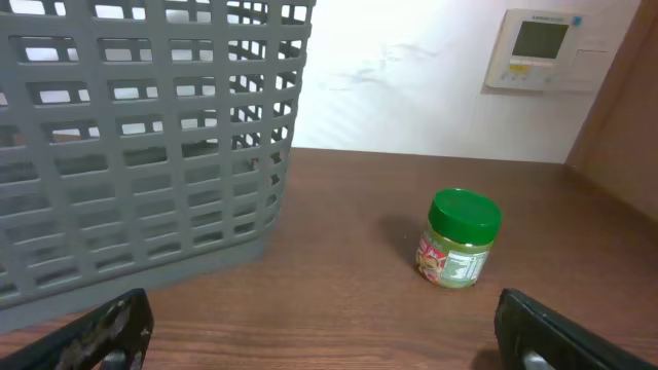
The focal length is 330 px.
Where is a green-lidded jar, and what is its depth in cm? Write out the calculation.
Position in the image: (465, 217)
Edge pixels: (438, 284), (474, 192)
Size in the image = sqrt((474 - 438)^2 + (284 - 192)^2) = 99 px
Physical size ≈ 10.1 cm
Distance from the camera = focal length * physical size / size in the image = 330 * 10.1 / 99 = 33.7 cm
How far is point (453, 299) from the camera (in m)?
0.332
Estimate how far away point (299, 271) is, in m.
0.347
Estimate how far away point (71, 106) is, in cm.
18.8
